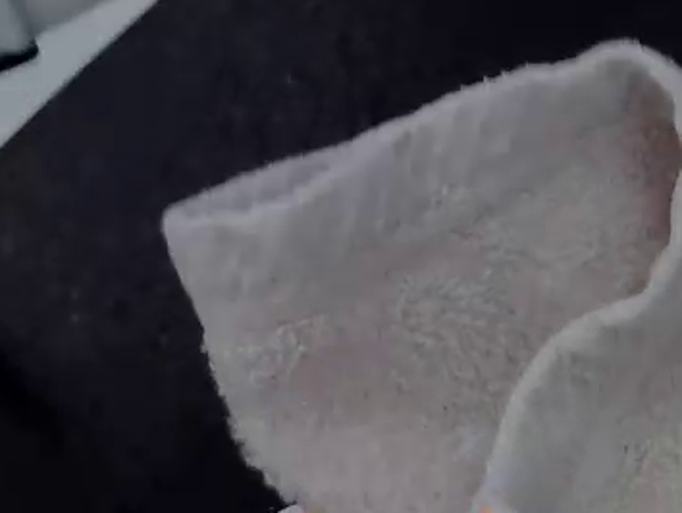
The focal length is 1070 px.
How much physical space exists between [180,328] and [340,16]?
0.113m

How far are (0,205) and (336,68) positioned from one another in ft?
0.545

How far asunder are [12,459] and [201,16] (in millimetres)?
175

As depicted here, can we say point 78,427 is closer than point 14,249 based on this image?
Yes

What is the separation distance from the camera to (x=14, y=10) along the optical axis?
181 mm

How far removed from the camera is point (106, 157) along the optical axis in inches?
14.78

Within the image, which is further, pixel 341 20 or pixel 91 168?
pixel 91 168

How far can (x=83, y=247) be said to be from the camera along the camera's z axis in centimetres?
35.6

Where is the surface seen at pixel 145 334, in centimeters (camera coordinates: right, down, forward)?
(-5.8, 2.3, 31.2)

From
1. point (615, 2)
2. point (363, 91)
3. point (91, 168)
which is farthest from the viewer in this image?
point (91, 168)

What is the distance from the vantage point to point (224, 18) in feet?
1.235

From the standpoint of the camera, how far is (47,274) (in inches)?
14.28

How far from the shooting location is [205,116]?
350mm

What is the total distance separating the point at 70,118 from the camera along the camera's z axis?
41.0 centimetres

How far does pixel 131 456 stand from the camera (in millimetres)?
290

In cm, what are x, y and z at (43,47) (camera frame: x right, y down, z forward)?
(-13.9, -10.0, 47.2)

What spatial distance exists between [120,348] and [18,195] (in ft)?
0.392

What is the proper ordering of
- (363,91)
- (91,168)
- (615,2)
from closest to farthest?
(615,2)
(363,91)
(91,168)

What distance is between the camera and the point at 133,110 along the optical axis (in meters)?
0.381

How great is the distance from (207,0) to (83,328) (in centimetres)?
13.7

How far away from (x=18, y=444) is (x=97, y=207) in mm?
88

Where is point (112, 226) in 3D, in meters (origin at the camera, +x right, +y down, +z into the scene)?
(-0.077, -0.011, 0.351)

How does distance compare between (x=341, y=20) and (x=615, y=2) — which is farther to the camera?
(x=341, y=20)
